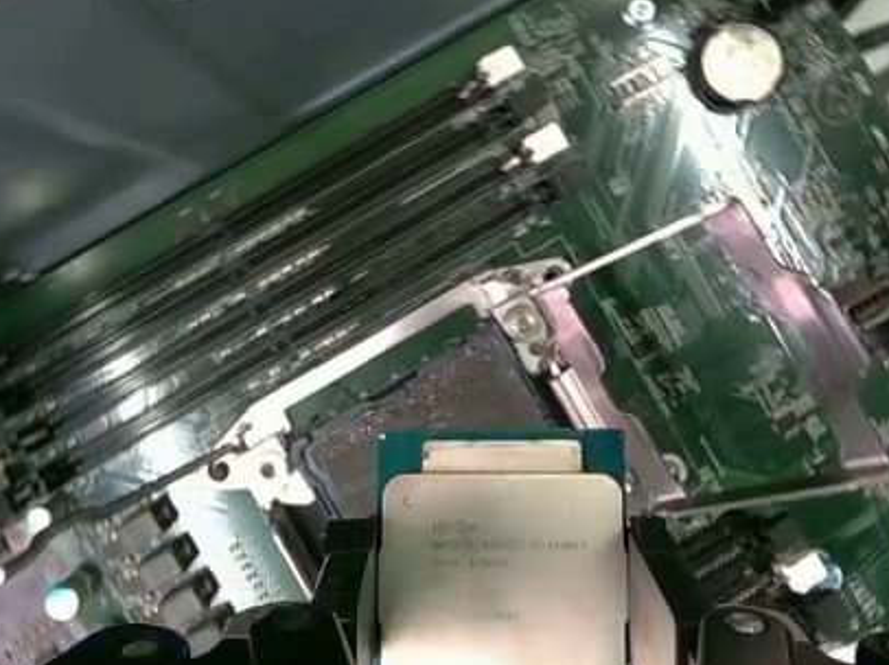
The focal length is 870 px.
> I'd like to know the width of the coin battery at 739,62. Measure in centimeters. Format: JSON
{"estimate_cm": 2.5}
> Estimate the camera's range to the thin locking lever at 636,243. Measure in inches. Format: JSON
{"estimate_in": 8.5}
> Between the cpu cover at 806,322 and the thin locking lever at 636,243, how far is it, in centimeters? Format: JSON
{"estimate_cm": 4.7}
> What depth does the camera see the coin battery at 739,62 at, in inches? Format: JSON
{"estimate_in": 8.3}
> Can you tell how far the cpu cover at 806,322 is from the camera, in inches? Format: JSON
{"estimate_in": 8.5}
